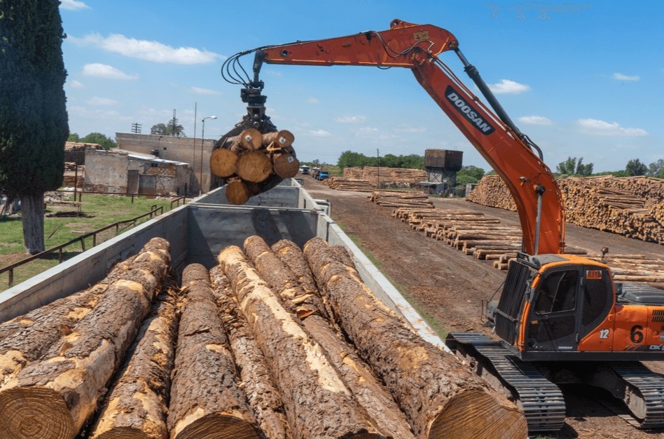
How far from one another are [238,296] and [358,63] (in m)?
4.85

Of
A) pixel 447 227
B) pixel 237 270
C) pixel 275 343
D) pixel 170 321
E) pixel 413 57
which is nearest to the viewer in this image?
pixel 275 343

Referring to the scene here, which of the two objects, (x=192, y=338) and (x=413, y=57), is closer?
(x=192, y=338)

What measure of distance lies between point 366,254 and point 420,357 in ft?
39.8

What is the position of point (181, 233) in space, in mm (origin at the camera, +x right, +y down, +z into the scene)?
(-2852, 259, 9984)

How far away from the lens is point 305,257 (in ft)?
27.5

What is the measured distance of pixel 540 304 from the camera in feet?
20.8

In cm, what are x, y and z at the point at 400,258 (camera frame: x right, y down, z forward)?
(211, 120, 1627)

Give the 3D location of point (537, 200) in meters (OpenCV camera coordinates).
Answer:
(3.19, -0.29, 8.16)

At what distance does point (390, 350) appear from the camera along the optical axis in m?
4.53

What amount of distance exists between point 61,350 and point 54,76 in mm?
13155

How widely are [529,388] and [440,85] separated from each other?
16.6 ft

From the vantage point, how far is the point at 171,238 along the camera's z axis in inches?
362

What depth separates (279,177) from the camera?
9.33 metres

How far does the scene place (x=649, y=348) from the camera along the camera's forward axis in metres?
6.69

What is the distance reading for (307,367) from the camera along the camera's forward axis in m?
4.05

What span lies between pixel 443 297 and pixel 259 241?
198 inches

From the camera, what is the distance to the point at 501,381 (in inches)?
261

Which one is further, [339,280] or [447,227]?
[447,227]

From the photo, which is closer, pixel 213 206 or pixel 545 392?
pixel 545 392

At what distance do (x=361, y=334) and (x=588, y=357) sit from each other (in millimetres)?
3259

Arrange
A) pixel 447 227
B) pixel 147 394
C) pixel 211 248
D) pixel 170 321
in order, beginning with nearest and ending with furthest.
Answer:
pixel 147 394
pixel 170 321
pixel 211 248
pixel 447 227

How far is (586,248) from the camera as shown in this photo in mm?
19391
